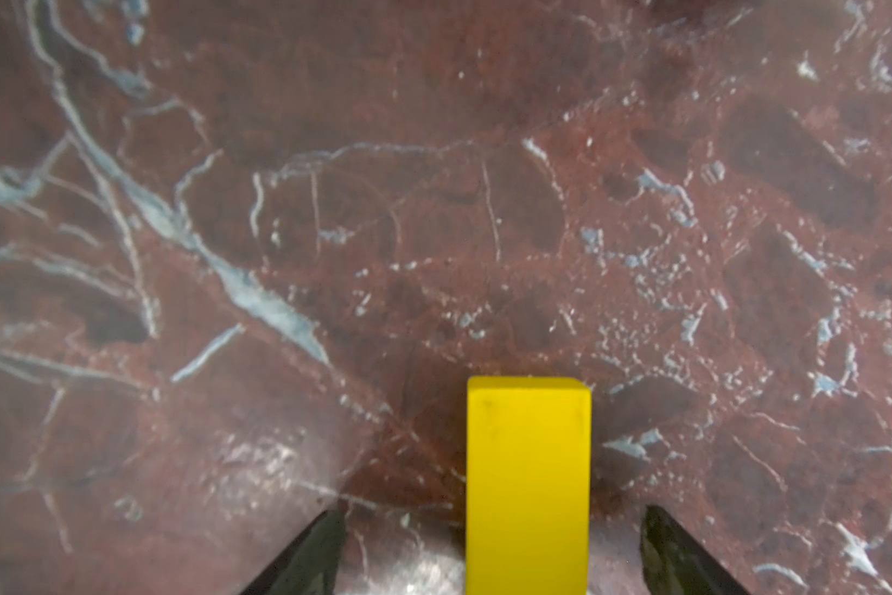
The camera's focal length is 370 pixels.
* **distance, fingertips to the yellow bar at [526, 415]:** 3cm
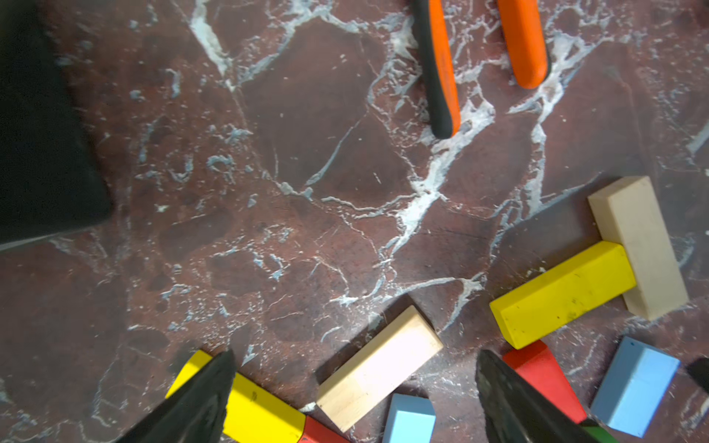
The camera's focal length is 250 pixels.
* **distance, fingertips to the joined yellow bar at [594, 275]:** 18cm
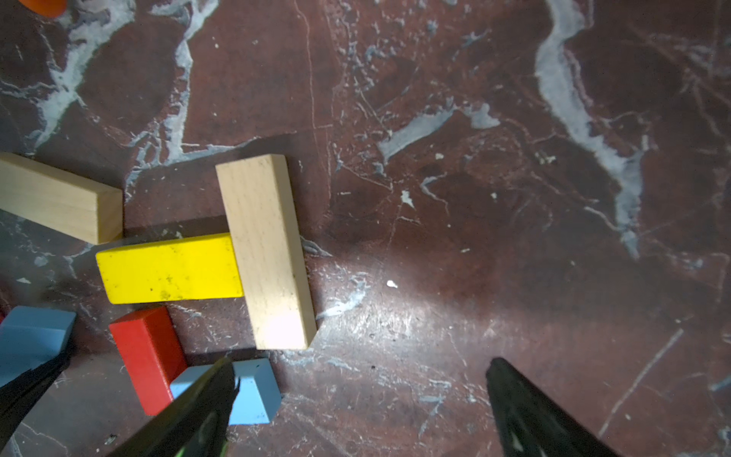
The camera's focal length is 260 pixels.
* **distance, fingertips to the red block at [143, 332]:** 14cm
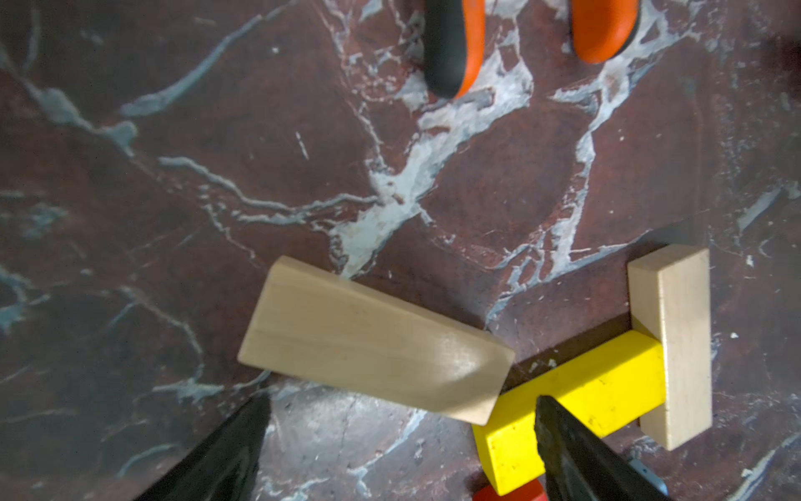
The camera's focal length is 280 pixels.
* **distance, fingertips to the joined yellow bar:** 9cm
